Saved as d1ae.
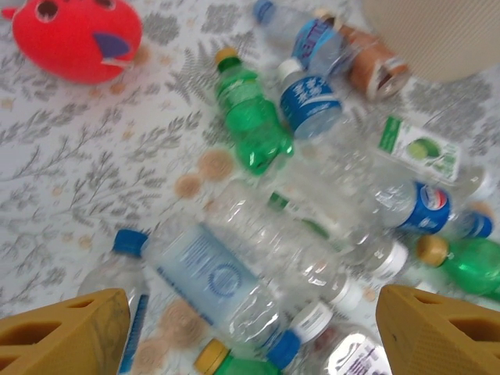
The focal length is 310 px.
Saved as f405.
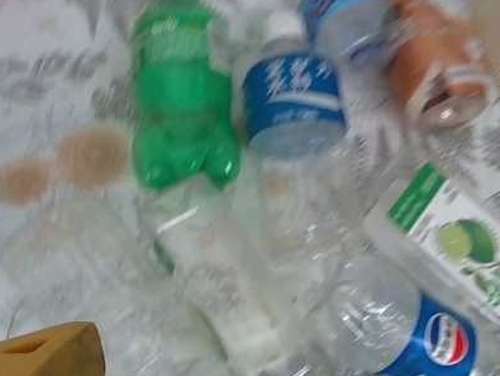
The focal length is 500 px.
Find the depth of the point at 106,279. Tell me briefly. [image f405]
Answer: I'd say 300 millimeters.
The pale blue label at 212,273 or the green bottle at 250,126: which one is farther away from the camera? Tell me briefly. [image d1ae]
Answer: The green bottle sits farther back.
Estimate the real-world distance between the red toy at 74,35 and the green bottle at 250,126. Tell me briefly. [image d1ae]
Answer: Approximately 199 millimeters.
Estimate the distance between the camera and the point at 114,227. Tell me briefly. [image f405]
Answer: Close to 310 millimeters.
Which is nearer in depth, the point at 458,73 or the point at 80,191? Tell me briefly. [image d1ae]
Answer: the point at 80,191
